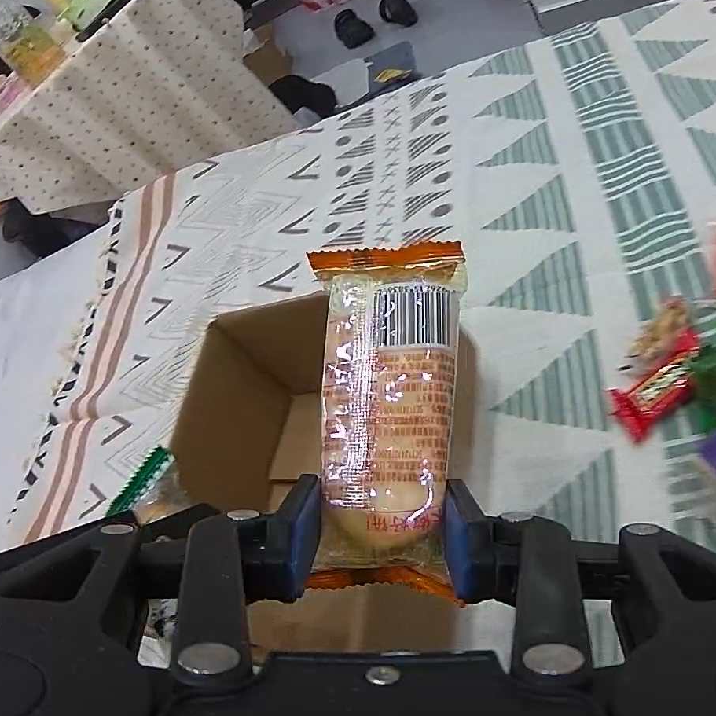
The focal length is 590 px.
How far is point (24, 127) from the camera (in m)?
0.768
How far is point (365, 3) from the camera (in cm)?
212.9
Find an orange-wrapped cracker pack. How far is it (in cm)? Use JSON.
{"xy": [390, 358], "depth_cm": 14.3}
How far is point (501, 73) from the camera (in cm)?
57.5
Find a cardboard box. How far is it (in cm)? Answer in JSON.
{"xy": [250, 418], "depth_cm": 39.4}
